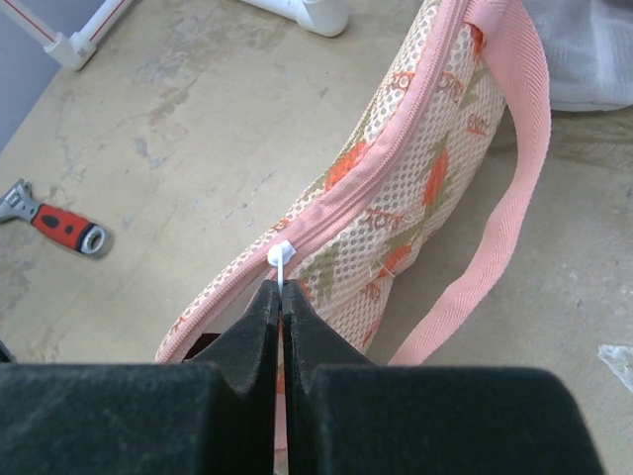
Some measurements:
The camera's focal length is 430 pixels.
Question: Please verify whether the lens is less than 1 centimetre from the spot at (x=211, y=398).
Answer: no

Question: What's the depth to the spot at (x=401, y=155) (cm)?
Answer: about 15.7 centimetres

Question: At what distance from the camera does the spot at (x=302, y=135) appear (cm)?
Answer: about 38.0 centimetres

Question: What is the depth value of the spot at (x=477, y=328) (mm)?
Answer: about 266 millimetres

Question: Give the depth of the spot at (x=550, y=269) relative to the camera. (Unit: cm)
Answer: about 26.4 centimetres

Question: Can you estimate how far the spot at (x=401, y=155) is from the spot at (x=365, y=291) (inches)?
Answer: about 2.3 inches

